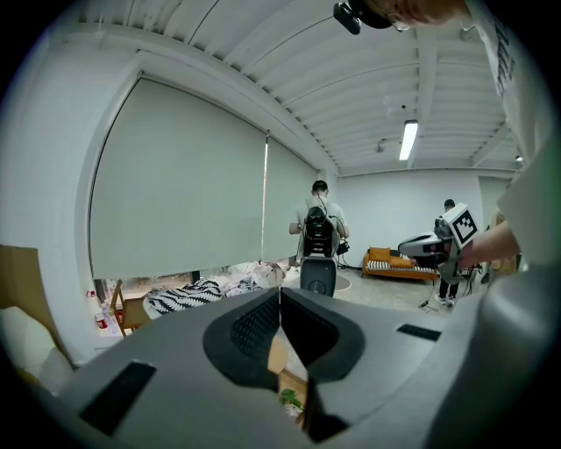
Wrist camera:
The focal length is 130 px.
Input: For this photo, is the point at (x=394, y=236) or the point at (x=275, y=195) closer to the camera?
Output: point at (x=275, y=195)
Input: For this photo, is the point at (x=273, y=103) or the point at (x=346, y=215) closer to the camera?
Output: point at (x=273, y=103)
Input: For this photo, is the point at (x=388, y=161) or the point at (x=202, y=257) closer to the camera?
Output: point at (x=202, y=257)
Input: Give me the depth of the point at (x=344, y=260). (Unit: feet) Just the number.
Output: 11.4
